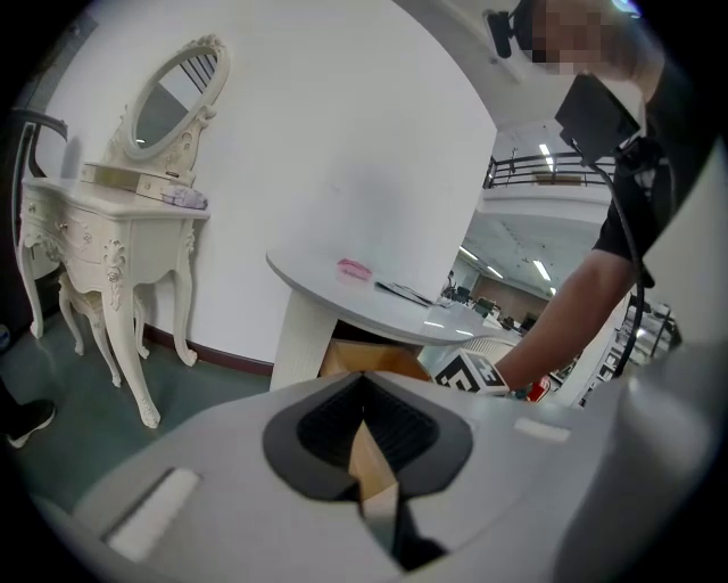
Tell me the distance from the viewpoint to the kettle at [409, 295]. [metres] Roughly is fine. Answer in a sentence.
I can't see the kettle here.
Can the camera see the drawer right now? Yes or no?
yes
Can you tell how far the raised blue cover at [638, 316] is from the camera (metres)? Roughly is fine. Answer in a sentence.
I don't see the raised blue cover anywhere in the frame.
